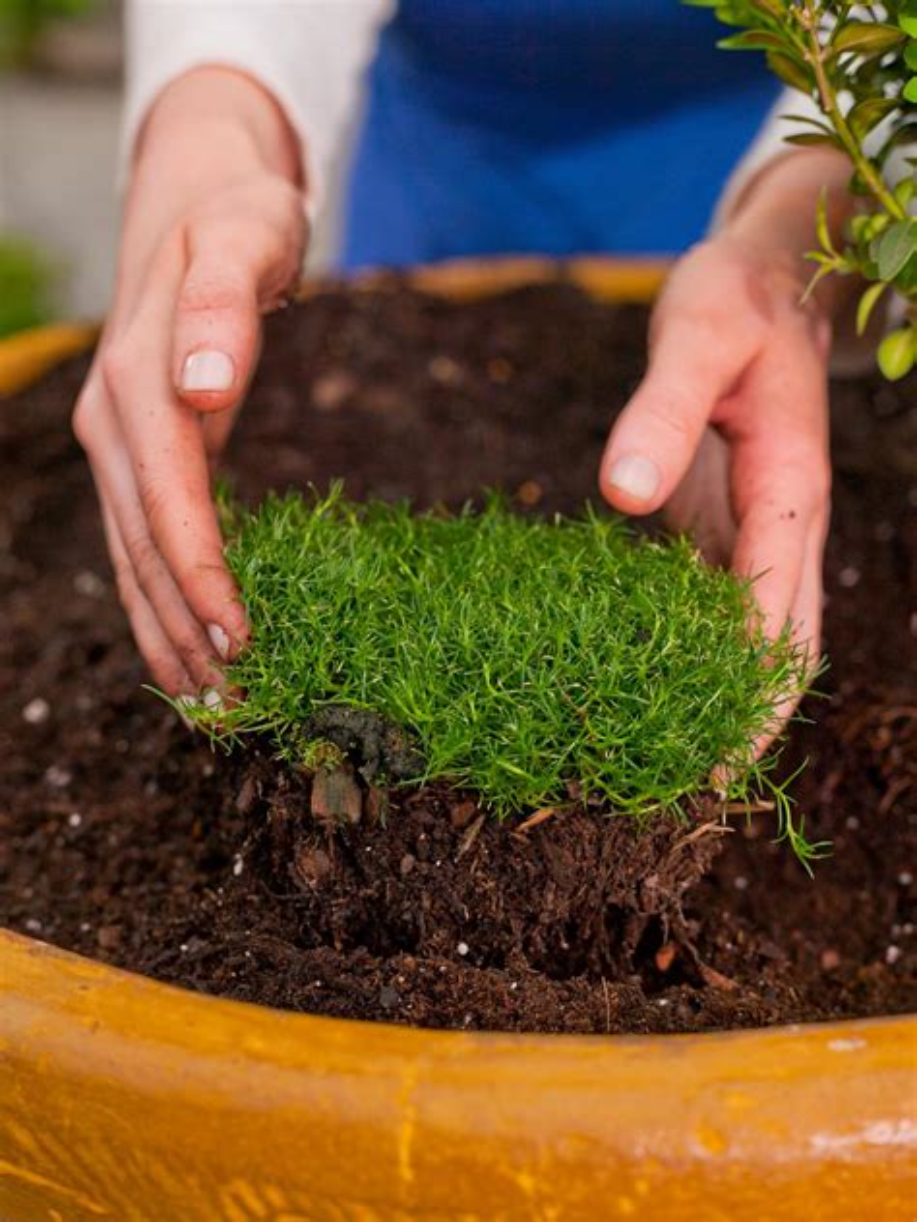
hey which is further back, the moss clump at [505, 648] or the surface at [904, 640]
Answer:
the surface at [904, 640]
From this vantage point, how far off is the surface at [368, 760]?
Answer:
53.0 centimetres
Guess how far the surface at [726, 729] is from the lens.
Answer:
53.3 centimetres
